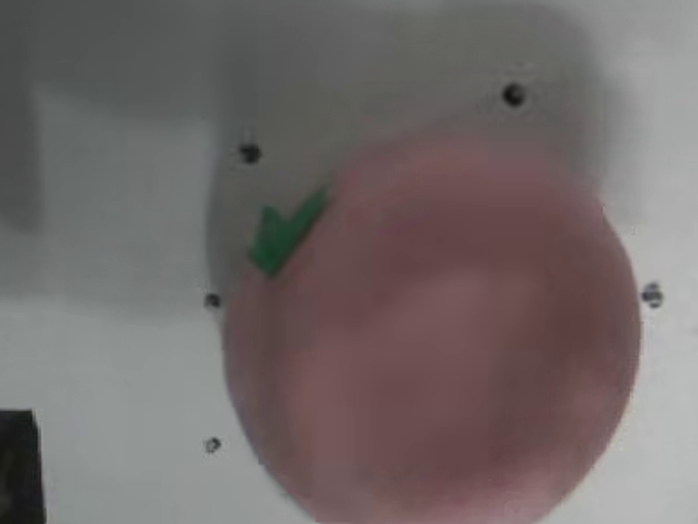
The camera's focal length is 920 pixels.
How much is the distance from the spot at <0, 262> to the peach at <436, 343>? Roughly is fine. Answer: about 4 in
Which is nearer in depth, the peach at <436, 343> or the spot at <0, 262>? Answer: the peach at <436, 343>
what's the real distance the spot at <505, 144> to the spot at <393, 85>
Roughly is fine. Answer: about 1 in
Report the depth value at the spot at <393, 85>. Roughly is fine. Answer: about 7 in
Does the gap between the lens and the spot at <444, 56> exceed 9 in? Yes or no? Answer: no
How far into the scene is the spot at <521, 131>, counting from the camera? Roughly is fine. Answer: about 7 in
How far from the spot at <456, 368> is the spot at <521, 131>? Roughly is fine. Answer: about 2 in
Verify: the spot at <505, 144> has smaller depth from the camera than the spot at <456, 368>. Yes or no? Answer: no
